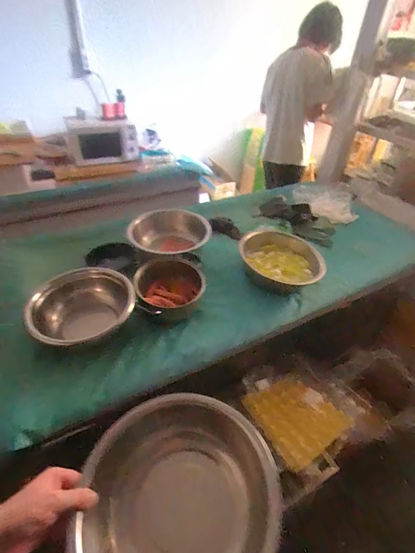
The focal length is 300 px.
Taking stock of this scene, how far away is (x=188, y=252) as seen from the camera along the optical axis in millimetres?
1152

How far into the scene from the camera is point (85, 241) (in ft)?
4.368

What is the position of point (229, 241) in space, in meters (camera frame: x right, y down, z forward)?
(0.093, -0.145, 1.251)

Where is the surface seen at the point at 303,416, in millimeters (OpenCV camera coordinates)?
(365, 531, 1131)

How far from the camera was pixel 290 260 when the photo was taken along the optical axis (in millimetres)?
1255

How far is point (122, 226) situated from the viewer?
1.273 m

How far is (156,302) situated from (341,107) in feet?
4.877

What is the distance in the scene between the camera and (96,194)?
6.799ft

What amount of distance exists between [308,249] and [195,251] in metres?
0.494

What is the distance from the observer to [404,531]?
3.715 feet

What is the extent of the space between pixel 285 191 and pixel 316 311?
2.679ft

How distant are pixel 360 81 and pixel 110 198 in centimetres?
164.5

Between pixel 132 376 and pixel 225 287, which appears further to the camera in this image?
pixel 225 287

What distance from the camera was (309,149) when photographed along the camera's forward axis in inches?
71.56

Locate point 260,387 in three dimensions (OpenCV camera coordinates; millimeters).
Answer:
(216, 455, 1220)

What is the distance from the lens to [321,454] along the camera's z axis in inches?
39.52

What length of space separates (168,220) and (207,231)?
0.223 meters

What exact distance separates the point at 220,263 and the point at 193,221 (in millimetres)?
272

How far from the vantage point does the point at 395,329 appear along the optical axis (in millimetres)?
1525

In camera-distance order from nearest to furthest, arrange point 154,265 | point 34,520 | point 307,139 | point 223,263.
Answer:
point 34,520 → point 154,265 → point 223,263 → point 307,139

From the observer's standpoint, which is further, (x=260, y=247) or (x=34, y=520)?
(x=260, y=247)

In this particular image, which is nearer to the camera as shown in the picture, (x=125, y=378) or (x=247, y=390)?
(x=125, y=378)

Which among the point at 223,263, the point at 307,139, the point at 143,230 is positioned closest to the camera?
the point at 223,263
